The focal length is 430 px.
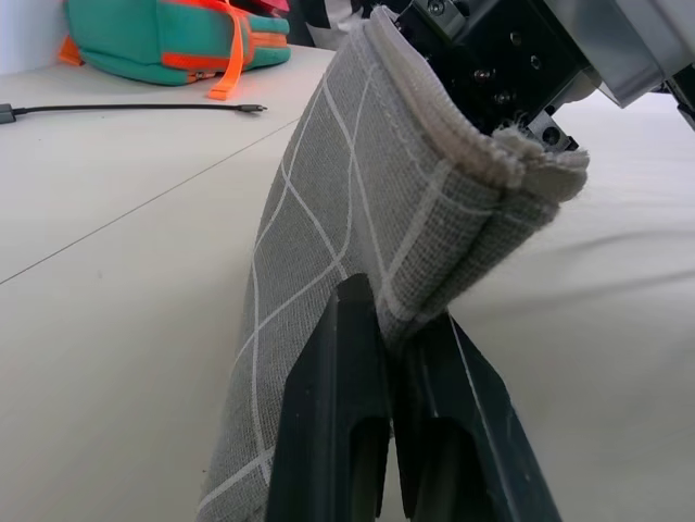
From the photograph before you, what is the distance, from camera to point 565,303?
0.212m

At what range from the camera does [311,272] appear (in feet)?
0.392

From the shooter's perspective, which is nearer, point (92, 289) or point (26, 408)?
point (26, 408)

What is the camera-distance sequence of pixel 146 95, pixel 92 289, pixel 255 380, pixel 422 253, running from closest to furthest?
pixel 422 253, pixel 255 380, pixel 92 289, pixel 146 95

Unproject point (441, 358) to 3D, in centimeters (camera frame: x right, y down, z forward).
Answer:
(1.4, 1.4, 6.1)

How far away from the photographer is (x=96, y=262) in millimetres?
232

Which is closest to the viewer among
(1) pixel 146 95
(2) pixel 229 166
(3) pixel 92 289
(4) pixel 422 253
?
(4) pixel 422 253

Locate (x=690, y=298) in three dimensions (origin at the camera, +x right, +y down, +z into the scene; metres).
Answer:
(0.179, 0.019, 0.219)

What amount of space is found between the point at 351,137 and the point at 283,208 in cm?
5.0

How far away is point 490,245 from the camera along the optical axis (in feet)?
0.197

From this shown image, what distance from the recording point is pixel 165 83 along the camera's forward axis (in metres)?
0.487

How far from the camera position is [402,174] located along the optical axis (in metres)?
0.066

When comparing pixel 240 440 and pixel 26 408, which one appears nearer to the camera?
pixel 240 440

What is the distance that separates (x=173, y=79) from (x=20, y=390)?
0.414 m

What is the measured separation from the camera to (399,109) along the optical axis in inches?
2.91

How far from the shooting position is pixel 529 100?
15.0 cm

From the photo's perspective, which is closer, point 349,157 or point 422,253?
point 422,253

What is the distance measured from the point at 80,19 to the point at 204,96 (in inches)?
7.55

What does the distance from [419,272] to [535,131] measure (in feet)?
0.403

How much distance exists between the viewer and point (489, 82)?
15.2cm

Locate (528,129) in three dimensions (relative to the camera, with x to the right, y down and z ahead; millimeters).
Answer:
(68, -49, 157)

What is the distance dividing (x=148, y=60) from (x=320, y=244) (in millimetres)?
461
